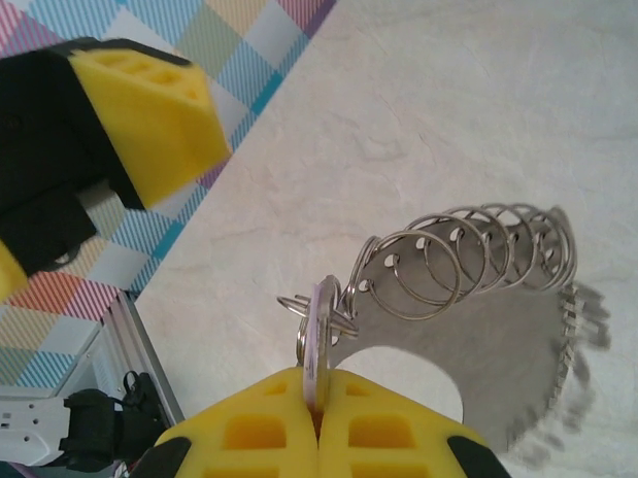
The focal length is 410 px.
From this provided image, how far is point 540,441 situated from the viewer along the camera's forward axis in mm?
318

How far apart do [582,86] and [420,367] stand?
317 mm

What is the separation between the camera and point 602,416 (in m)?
0.302

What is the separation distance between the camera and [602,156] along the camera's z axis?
1.197 feet

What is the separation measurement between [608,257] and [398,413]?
0.348 m

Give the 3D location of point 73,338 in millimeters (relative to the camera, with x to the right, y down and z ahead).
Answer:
(-487, 197, 786)

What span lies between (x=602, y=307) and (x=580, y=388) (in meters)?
0.067

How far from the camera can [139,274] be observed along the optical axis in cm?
80.4

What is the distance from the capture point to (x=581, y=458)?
11.80 inches

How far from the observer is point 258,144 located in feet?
2.255

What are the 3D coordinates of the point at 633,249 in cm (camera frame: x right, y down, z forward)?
(25.2, 0.9, 32.7)

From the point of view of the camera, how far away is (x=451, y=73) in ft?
1.629

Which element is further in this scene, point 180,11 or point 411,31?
point 180,11

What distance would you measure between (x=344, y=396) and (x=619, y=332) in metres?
0.330

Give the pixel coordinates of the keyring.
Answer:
[506,337]

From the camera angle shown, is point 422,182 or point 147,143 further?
point 422,182

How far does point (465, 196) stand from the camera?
0.430 meters

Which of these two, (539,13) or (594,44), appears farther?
(539,13)
